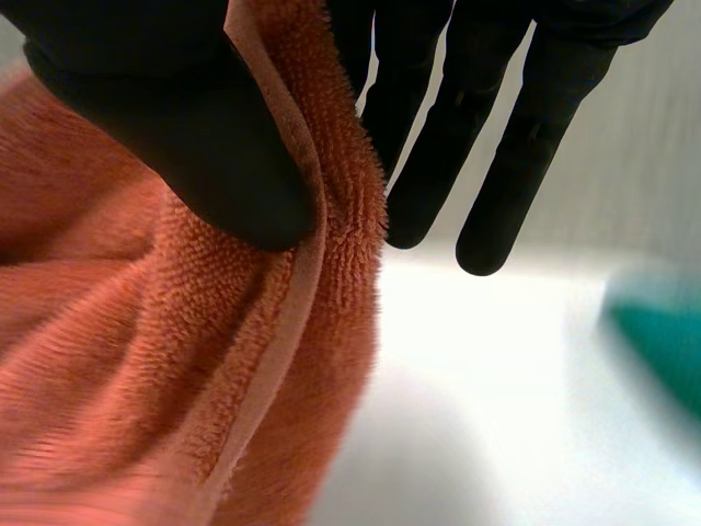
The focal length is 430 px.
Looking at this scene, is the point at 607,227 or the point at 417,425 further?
the point at 607,227

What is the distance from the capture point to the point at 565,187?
606 millimetres

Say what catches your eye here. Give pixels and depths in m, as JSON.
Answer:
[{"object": "teal cloth", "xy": [664, 340], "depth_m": 0.326}]

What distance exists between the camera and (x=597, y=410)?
29.5 cm

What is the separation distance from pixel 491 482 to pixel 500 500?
1.1 centimetres

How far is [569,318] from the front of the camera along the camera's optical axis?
1.366 feet

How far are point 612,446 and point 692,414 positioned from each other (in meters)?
0.070

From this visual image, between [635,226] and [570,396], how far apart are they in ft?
1.408

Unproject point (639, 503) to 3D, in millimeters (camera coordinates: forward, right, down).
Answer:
(230, 157, 131)

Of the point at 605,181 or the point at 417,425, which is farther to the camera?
the point at 605,181

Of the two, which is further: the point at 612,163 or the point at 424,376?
the point at 612,163

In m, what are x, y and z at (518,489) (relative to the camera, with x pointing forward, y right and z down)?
(0.236, 0.095, 0.127)

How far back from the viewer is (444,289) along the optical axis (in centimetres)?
47.1

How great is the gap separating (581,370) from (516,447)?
0.365ft

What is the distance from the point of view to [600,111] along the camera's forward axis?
55.6cm

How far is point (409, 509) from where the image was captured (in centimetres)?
22.4

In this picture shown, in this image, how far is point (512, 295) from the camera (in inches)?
18.16

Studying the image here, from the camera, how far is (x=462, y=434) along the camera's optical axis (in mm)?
272
